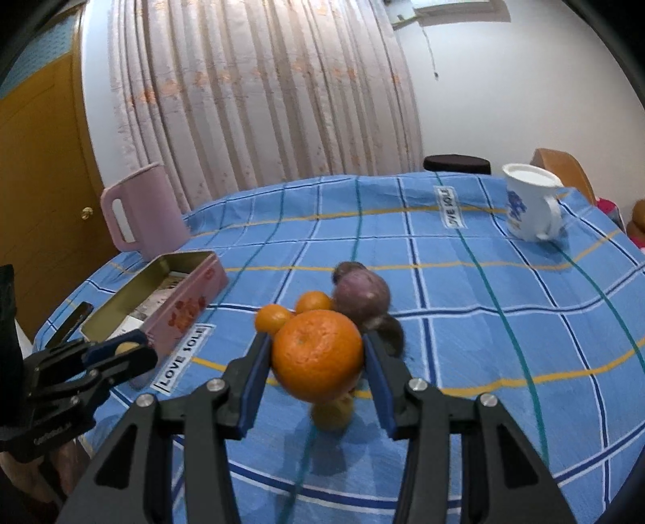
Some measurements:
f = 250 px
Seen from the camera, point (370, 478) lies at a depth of 10 centimetres.
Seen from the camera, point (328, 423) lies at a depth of 13 centimetres.
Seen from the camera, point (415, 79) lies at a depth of 174 centimetres.
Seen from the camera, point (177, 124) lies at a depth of 87 centimetres.
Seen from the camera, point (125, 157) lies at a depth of 74 centimetres.
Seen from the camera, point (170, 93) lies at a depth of 77 centimetres.
